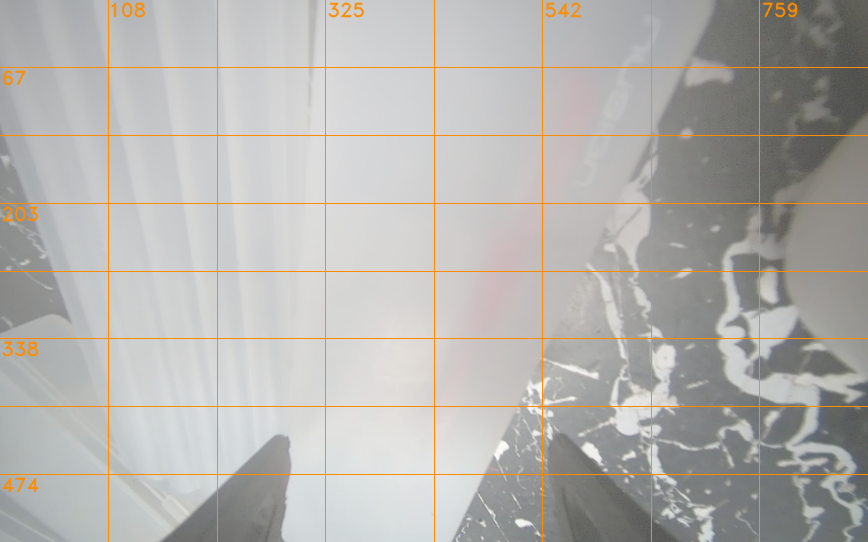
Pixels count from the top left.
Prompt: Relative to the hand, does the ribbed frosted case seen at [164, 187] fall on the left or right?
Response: Left

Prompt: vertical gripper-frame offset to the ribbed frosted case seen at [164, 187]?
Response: 2.6 in up

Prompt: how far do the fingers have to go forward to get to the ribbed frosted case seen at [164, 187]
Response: Approximately 1.4 in

